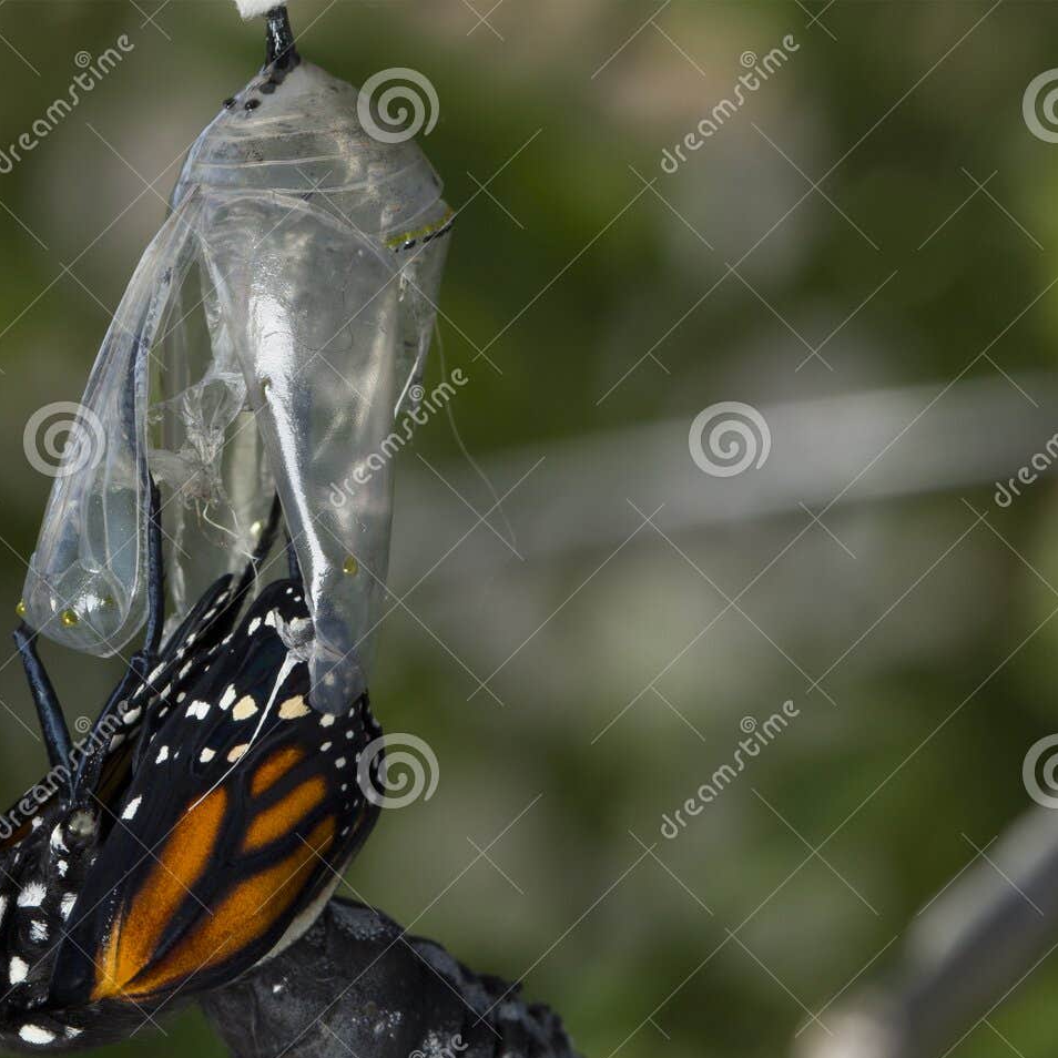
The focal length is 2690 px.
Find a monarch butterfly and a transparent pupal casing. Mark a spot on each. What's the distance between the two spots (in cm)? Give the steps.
Monarch butterfly: at (206, 884), depth ≈ 11.3 cm
Transparent pupal casing: at (256, 376), depth ≈ 10.9 cm
Gap in the image plane ≈ 2.1 cm
Depth gap = 11.3 − 10.9 = 0.4 cm
Distance = √(gap in the image plane² + depth gap²) = √(2.1² + 0.4²) = 2.1 cm
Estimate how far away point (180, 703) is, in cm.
11.2
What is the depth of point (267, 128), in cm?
10.7
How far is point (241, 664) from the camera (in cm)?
11.2
